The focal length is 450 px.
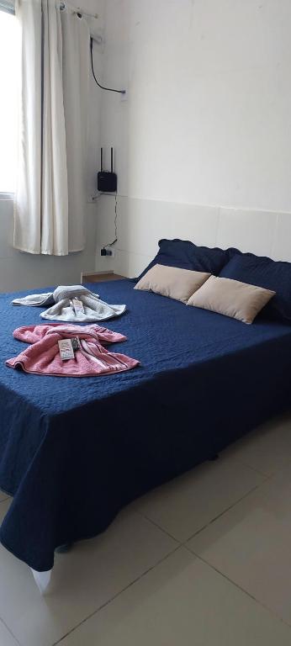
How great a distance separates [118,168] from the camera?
3795 millimetres

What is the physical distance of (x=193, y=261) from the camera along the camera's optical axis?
9.87ft

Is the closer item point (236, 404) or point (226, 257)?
point (236, 404)

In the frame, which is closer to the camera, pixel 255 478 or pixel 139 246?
pixel 255 478

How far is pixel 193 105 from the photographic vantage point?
310 cm

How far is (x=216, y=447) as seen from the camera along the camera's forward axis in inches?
78.2

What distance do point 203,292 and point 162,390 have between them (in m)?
1.15

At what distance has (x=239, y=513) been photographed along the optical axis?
1744 mm

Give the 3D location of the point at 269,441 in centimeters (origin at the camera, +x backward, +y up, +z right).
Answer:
(-226, -60, 63)

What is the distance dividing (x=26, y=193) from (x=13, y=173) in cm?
18

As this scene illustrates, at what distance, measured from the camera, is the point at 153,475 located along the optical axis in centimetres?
170

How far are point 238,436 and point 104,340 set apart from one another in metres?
0.79

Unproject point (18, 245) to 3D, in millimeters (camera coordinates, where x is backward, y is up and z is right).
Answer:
(-3508, 610, -993)

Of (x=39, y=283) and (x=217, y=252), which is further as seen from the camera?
(x=39, y=283)

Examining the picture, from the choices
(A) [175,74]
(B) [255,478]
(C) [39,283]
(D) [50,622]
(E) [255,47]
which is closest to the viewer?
(D) [50,622]

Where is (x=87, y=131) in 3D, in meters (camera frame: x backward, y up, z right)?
(-3.76, 1.61, -0.49)

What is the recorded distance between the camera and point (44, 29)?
10.6 ft

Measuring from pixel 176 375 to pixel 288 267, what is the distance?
122cm

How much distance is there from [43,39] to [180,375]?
9.42 ft

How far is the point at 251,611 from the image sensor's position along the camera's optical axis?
4.42ft

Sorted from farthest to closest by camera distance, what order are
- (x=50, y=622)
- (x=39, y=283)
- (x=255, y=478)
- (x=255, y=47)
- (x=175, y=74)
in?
1. (x=39, y=283)
2. (x=175, y=74)
3. (x=255, y=47)
4. (x=255, y=478)
5. (x=50, y=622)

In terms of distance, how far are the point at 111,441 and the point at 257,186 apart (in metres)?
1.99

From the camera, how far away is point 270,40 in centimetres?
261
